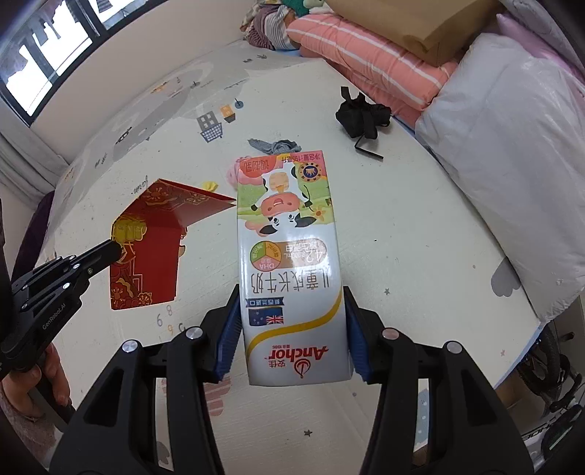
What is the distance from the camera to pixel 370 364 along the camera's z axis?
0.065 meters

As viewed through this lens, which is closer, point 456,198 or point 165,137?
point 456,198

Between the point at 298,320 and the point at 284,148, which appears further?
the point at 284,148

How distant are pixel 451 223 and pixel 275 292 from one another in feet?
1.230

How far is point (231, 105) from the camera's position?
1.814 ft

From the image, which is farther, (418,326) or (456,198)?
(456,198)

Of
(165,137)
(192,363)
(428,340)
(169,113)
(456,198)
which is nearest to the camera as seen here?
(192,363)

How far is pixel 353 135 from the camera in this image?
0.408m

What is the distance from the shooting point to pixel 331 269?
0.101 metres

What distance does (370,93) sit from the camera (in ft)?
1.520

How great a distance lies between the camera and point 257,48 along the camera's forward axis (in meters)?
0.788

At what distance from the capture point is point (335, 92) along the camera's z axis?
51.0cm

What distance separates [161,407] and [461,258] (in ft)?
2.021

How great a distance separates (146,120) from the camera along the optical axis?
2.242ft

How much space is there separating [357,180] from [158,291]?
14.19 inches

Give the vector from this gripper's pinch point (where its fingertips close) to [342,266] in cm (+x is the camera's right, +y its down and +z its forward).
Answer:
(7.5, 1.1, 21.2)

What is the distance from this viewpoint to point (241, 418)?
0.870ft

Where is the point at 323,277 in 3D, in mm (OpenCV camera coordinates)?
(14, 19, 100)

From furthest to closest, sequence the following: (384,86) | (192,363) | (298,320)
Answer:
(384,86), (298,320), (192,363)

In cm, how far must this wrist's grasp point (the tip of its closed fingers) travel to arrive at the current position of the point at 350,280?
22.1

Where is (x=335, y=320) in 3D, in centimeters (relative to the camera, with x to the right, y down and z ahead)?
(1.9, 3.8, 9.5)

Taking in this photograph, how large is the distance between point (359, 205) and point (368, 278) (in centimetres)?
12.7

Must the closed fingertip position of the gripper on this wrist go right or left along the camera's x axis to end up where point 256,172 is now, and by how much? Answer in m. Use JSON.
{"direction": "left", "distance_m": 0.021}

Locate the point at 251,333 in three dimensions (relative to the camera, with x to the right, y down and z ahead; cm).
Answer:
(-1.9, 4.5, 9.5)

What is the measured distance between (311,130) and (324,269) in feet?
1.438

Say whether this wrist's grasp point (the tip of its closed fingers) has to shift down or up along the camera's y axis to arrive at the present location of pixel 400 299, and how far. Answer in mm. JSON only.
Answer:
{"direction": "down", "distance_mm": 60}

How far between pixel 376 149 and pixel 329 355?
0.427m
